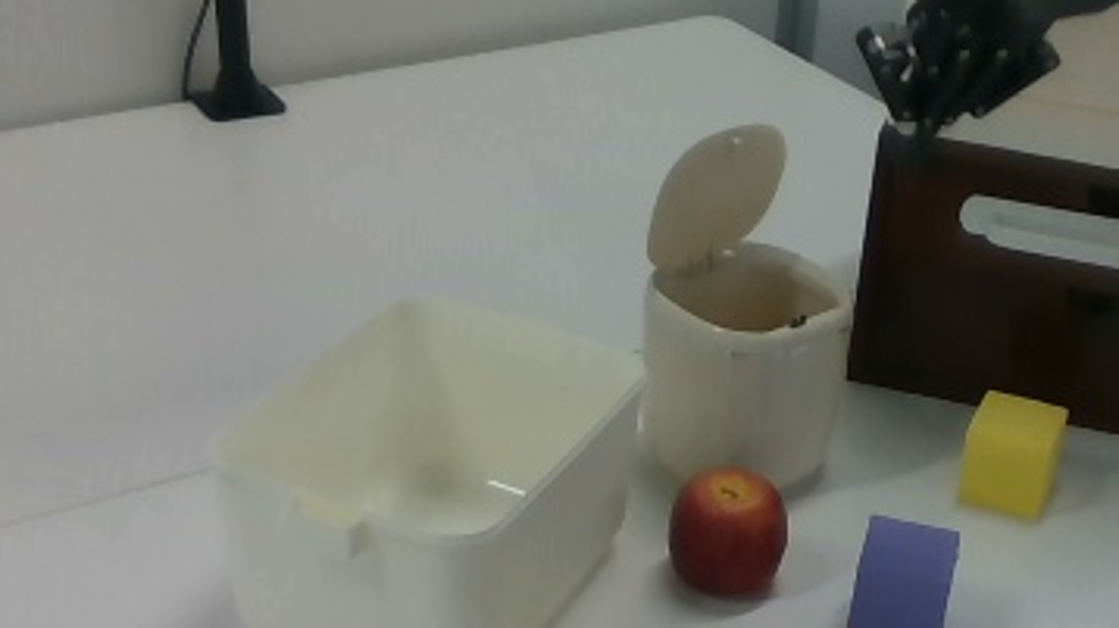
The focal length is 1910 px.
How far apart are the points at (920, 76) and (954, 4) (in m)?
0.074
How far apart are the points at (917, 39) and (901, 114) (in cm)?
5.6
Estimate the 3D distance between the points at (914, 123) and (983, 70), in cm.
5.5
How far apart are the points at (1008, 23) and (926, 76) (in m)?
0.073
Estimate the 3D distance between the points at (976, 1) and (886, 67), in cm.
6.3
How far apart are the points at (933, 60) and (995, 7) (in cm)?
6.1
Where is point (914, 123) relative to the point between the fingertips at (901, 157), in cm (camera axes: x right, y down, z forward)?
0.4, -1.4, -3.6
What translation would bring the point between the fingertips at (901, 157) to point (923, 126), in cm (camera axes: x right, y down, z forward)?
1.0, -1.1, -3.9
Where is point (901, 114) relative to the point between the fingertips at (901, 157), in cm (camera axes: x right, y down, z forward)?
-0.4, -1.5, -5.7
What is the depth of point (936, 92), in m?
1.059
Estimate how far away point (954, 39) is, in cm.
103.3
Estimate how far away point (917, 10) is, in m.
1.028
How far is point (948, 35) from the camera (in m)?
1.029
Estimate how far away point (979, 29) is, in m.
1.004
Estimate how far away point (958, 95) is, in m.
1.077
